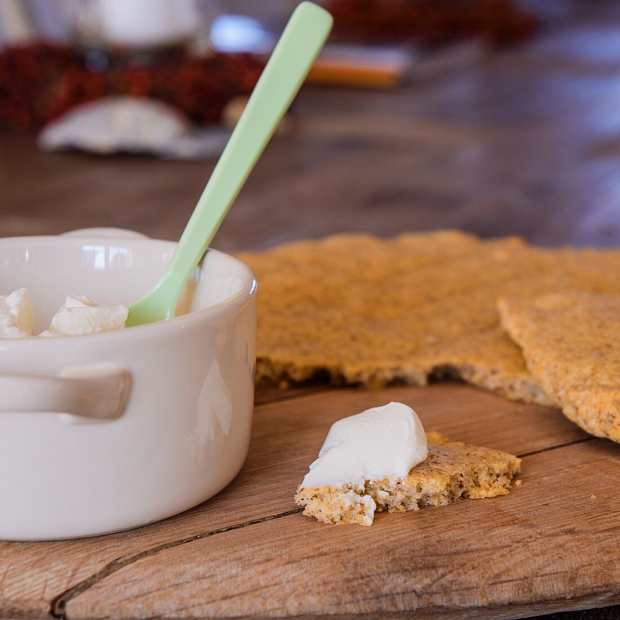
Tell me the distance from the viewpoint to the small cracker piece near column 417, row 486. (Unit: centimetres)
33.1 cm.
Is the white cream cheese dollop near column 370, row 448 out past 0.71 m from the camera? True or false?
False.
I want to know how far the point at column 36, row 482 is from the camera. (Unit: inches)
12.0 in.
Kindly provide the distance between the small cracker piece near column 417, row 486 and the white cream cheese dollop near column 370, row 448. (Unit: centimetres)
1.6 cm.
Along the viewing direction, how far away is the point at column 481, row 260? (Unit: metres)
0.497 m.
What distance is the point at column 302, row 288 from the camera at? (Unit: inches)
18.3 in.
